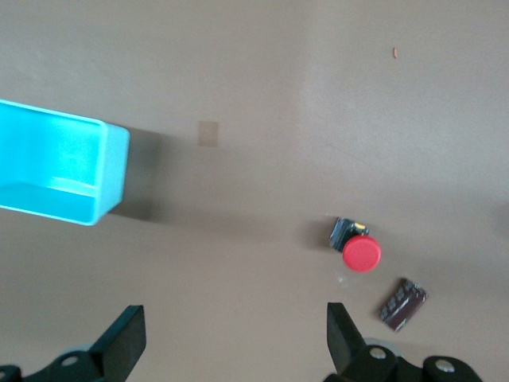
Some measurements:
Which way is the red button at <361, 251> from the gripper, left or right? Reply in plain English.
Right, that's it.
How far to go forward till I'm level with the red button at <361, 251>? Reply in plain English.
About 5.7 inches along the axis.
